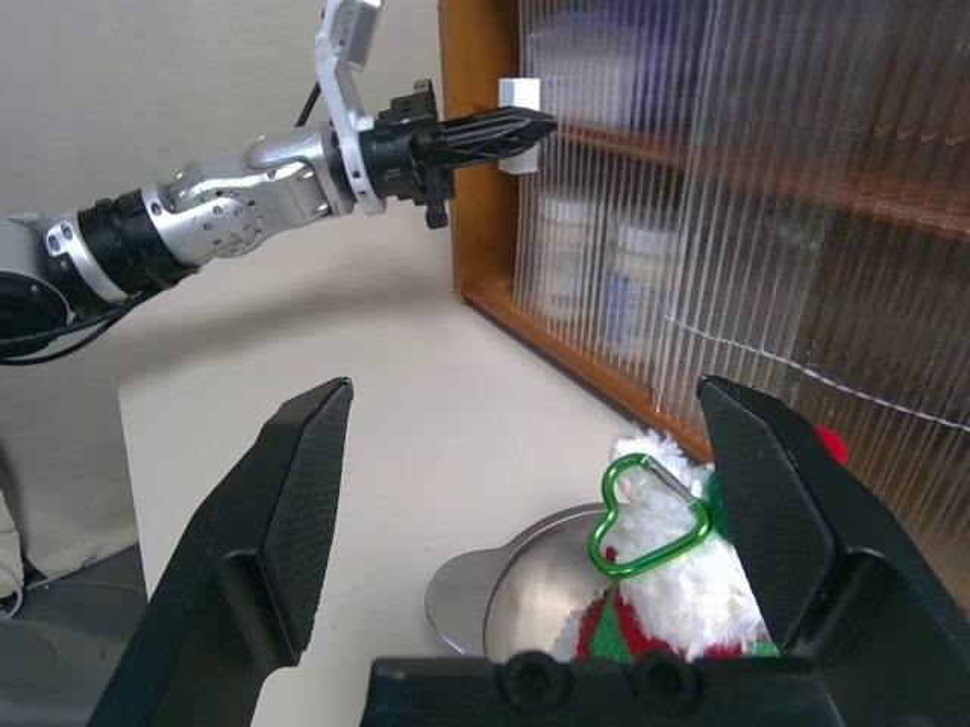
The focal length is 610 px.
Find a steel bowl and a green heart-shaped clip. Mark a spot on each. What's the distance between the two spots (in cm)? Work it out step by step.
Steel bowl: pixel (503, 602), depth ~ 25.2 cm
Green heart-shaped clip: pixel (617, 571), depth ~ 19.6 cm
Difference across the image ~ 4.7 cm
Depth difference = 25.2 - 19.6 = 5.6 cm
Distance = sqrt(difference across the image**2 + depth difference**2) = sqrt(4.7**2 + 5.6**2) = 7.3 cm
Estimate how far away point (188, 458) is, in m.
0.34
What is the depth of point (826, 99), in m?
0.23
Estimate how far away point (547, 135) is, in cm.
35.7
